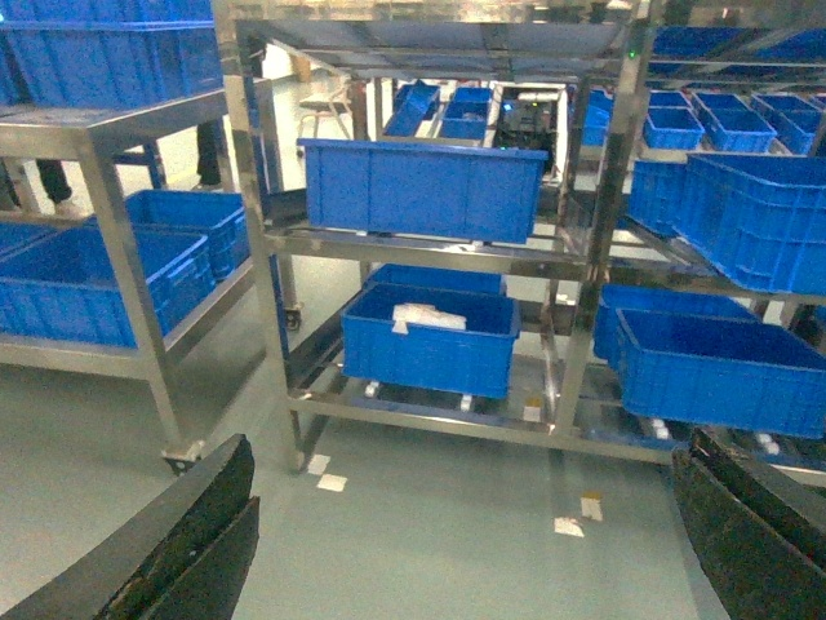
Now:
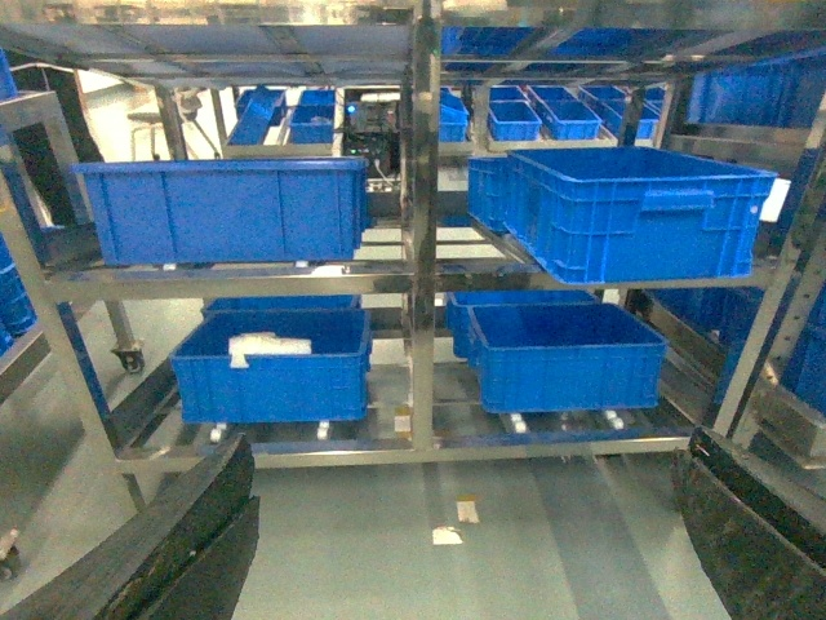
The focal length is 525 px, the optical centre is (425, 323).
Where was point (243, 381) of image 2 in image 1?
[401, 346]
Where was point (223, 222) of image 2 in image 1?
[414, 199]
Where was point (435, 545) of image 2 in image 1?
[556, 533]
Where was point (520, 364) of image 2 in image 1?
[671, 370]
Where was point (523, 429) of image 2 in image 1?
[665, 436]
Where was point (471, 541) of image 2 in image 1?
[593, 538]
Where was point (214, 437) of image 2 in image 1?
[369, 392]
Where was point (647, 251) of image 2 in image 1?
out of view
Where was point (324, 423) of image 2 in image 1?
[467, 396]
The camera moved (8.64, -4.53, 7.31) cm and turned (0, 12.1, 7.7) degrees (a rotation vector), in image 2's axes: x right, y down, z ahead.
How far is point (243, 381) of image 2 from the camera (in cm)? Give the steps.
Match in image 1: (401, 346)
Lens distortion: small
Corrected for the turn = (401, 346) rotated by (0, -12.1, -7.7) degrees = (291, 357)
Shift in x = 291 − 243 = 48 px
Pixels from centre = 291 − 425 = -134 px
Depth = (focal length × move right − pixels from centre × move ahead) / shift = (525 × 8.64 − (-134) × 7.31) / 48 = (4536 − (-979.54)) / 48 = 5515.54 / 48 = 114.9 cm
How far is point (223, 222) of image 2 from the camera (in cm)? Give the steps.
Match in image 1: (414, 199)
Lens distortion: small
Corrected for the turn = (414, 199) rotated by (0, -12.1, -7.7) degrees = (284, 205)
Shift in x = 284 − 223 = 61 px
Pixels from centre = 284 − 425 = -141 px
Depth = (focal length × move right − pixels from centre × move ahead) / shift = (525 × 8.64 − (-141) × 7.31) / 61 = (4536 − (-1030.71)) / 61 = 5566.71 / 61 = 91.3 cm
